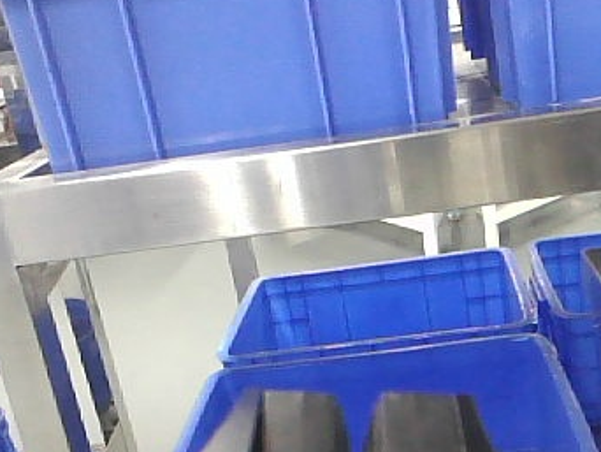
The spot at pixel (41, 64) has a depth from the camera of 668 mm.
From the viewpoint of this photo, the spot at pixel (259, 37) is 648 mm away.
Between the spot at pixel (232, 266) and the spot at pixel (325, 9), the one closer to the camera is the spot at pixel (325, 9).
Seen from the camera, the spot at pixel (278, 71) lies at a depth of 654 mm.
